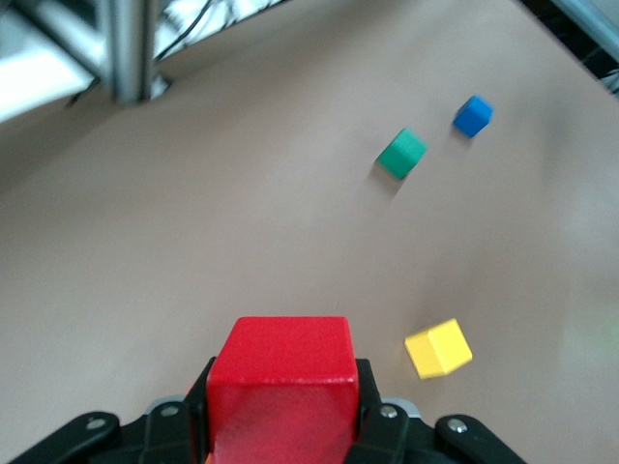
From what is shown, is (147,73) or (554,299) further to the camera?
(554,299)

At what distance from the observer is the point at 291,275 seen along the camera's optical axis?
17.48 inches

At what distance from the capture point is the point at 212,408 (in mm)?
119

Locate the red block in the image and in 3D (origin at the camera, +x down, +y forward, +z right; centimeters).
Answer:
(283,383), at (4.6, 11.6, -0.9)

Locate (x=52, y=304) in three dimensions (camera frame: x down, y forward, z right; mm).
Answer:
(61, 332, -233)

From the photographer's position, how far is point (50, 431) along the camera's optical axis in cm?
29.6

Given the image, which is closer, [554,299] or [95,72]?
[95,72]

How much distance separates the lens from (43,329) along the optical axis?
12.67 inches

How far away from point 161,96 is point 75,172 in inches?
5.91

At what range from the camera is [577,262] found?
705 mm

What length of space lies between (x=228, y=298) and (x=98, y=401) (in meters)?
0.146

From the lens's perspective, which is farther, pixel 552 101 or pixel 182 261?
pixel 552 101

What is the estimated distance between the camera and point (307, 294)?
44.2 centimetres

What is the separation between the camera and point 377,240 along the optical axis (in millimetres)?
522

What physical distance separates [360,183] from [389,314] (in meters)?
0.196

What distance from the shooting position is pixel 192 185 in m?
0.440

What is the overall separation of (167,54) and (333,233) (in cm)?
31.6

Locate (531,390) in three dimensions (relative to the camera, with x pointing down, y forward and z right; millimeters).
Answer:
(216, 523, 308)
